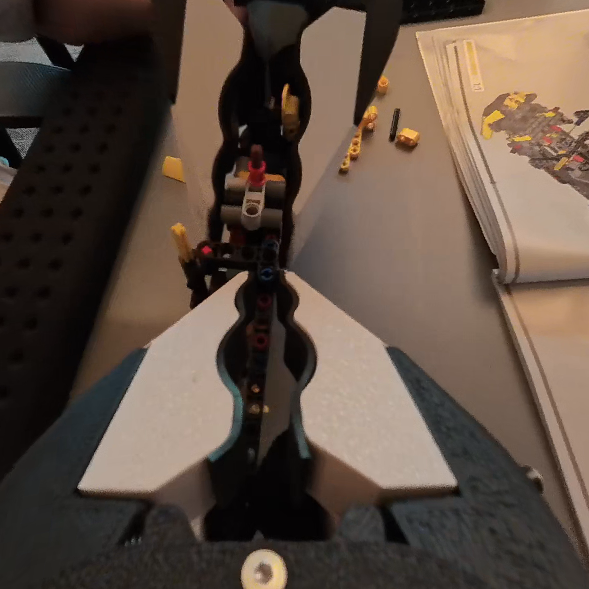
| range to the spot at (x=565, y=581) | 5.3cm. |
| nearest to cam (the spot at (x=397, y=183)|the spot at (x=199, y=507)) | The spot at (x=199, y=507). |
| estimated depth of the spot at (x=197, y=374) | 8.5cm. |
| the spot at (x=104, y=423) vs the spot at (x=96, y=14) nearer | The spot at (x=104, y=423). |
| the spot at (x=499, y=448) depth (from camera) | 7.1cm. |
